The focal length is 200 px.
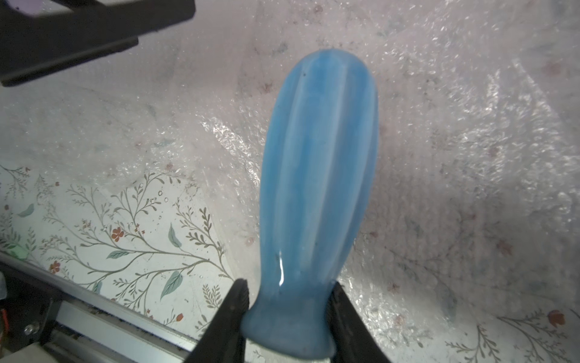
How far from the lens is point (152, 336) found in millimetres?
219

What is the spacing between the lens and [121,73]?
28.7cm

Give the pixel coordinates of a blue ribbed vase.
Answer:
[320,175]

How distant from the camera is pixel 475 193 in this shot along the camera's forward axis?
189 mm

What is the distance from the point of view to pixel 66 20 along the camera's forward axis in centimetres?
6.2

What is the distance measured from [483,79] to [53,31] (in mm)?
310

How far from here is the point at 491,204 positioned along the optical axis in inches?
7.29

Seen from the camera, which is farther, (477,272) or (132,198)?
(132,198)

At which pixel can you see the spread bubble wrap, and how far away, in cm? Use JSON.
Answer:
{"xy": [470, 141], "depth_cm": 19.7}

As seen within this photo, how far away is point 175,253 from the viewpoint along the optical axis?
0.229m

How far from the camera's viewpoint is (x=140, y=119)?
26.8 cm

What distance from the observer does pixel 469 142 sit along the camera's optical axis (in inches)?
7.74

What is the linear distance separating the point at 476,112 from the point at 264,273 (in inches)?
9.76

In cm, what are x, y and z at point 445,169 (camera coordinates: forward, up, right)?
(19.6, 0.8, 15.4)

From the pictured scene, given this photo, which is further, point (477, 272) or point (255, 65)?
point (255, 65)

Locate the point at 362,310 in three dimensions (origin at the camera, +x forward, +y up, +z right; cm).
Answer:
(18.8, -11.5, 6.9)

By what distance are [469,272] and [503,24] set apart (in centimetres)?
23.7

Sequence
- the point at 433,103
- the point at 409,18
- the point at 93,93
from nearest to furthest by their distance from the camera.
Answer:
1. the point at 433,103
2. the point at 409,18
3. the point at 93,93

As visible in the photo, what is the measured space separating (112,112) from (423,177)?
39.0cm
